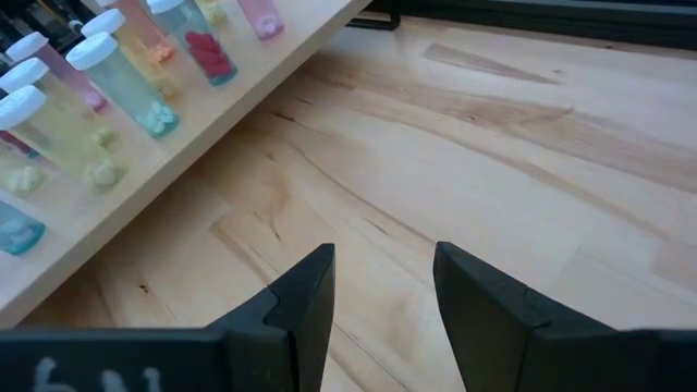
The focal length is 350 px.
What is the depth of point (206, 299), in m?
0.198
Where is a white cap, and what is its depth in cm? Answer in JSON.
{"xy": [98, 47], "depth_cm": 19.5}
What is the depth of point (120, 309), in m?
0.214
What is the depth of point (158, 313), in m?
0.203
